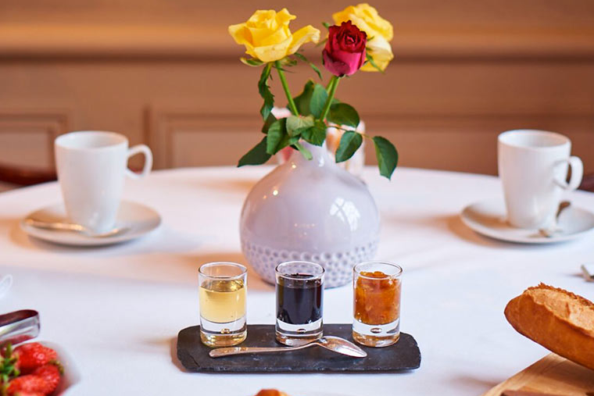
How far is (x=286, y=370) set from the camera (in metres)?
0.99

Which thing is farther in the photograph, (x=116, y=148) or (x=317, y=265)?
(x=116, y=148)

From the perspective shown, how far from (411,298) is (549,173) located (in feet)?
1.17

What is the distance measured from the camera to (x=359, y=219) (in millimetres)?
1214

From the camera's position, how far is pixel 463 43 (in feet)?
8.64

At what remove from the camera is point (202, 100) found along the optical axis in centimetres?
270

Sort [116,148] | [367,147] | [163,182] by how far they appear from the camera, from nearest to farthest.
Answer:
1. [116,148]
2. [163,182]
3. [367,147]

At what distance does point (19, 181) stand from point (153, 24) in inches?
35.4

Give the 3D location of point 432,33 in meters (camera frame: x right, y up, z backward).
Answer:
(0.38, 0.46, -2.66)

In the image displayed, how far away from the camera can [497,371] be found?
101cm

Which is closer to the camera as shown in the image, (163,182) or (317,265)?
(317,265)

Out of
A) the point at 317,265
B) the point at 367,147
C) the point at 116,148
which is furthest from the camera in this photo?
the point at 367,147

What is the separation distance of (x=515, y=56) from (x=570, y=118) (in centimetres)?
25

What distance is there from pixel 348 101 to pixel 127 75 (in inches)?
25.1

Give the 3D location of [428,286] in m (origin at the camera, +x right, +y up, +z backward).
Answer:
(0.18, -0.12, -1.26)

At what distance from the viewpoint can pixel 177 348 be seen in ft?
3.37

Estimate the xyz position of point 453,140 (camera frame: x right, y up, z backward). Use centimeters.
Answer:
(46, 17, -277)

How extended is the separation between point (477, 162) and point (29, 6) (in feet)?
4.49

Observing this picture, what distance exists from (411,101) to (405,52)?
152mm

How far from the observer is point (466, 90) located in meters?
2.72

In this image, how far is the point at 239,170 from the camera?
73.9 inches

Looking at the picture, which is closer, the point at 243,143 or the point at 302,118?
the point at 302,118

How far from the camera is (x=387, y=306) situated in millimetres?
1038
